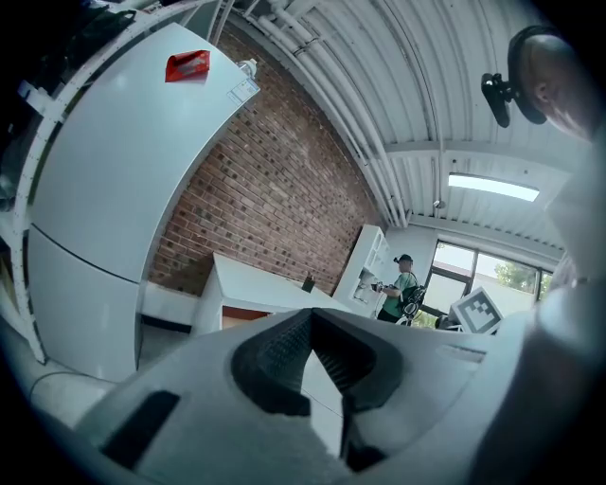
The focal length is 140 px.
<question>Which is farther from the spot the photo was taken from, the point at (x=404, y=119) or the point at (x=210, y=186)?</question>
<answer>The point at (x=404, y=119).</answer>
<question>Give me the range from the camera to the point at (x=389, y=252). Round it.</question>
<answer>2.7 m.</answer>
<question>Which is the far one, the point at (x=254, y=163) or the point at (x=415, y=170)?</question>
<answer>The point at (x=415, y=170).</answer>
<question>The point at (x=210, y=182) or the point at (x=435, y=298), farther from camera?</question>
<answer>The point at (x=435, y=298).</answer>
